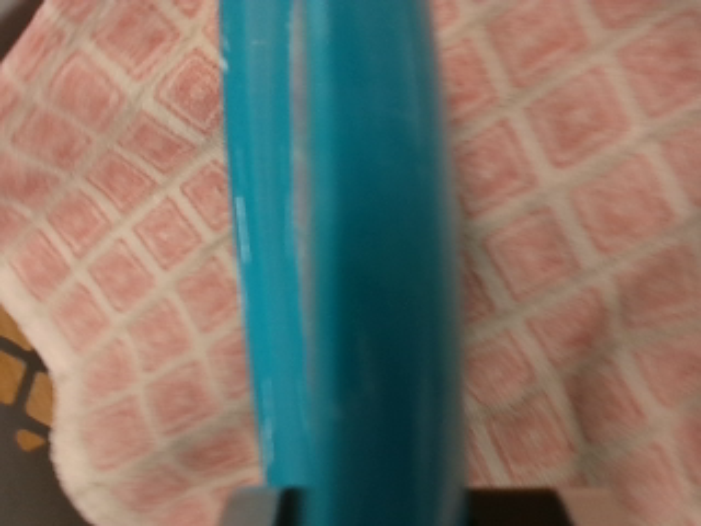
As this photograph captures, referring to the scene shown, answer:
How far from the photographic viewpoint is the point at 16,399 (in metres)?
0.228

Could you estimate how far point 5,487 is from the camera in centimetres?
21.9

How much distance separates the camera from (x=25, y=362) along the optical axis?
22.8 cm

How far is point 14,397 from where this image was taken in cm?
22.8

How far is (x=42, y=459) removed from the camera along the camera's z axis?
22.6 centimetres
